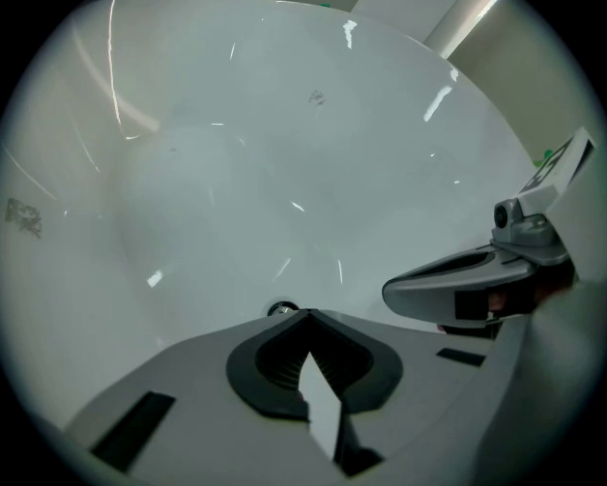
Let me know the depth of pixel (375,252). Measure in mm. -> 275 mm.
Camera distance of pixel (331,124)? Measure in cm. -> 24.4 cm.
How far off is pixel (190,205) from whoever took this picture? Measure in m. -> Its depth is about 0.232 m.
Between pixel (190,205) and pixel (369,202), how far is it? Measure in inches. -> The distance is about 13.6 in.
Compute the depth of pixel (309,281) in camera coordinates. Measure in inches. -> That's 10.7 in.
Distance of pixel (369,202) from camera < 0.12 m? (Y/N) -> N
